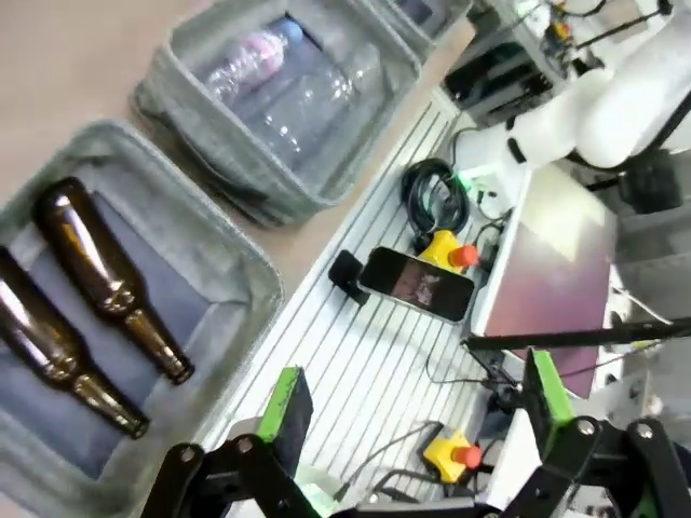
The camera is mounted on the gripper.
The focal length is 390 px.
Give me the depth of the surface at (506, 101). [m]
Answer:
1.689 metres.
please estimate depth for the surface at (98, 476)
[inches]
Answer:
10.4 inches.
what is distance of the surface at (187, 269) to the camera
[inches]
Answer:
About 13.4 inches from the camera.
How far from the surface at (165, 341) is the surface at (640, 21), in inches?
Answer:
Straight line: 92.2 inches.
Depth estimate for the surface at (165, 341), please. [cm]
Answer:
It's 28.7 centimetres away.
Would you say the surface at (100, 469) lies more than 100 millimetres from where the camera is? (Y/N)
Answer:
Y.
